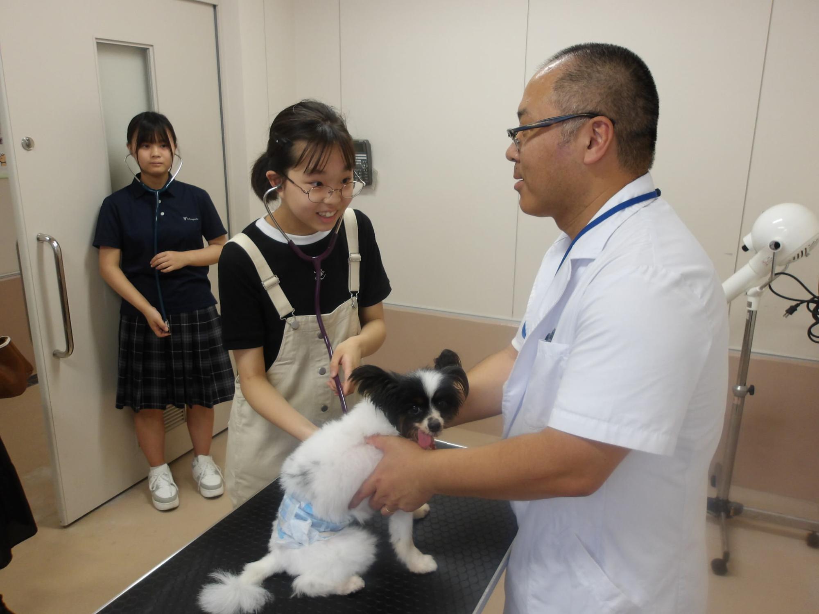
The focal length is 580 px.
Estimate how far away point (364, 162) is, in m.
3.15
